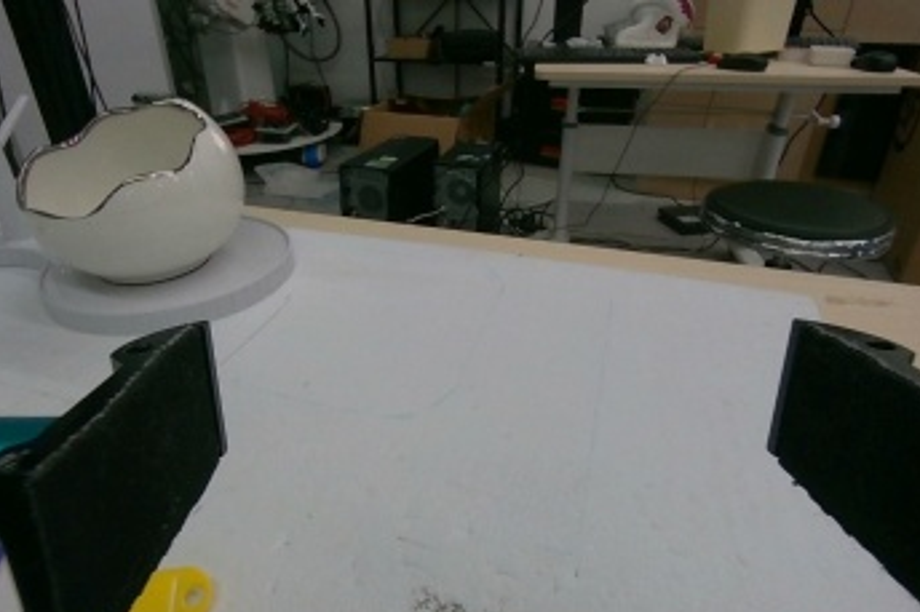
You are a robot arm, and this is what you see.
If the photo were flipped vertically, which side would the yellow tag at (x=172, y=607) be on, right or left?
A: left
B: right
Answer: A
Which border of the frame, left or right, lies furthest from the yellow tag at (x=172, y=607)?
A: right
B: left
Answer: A
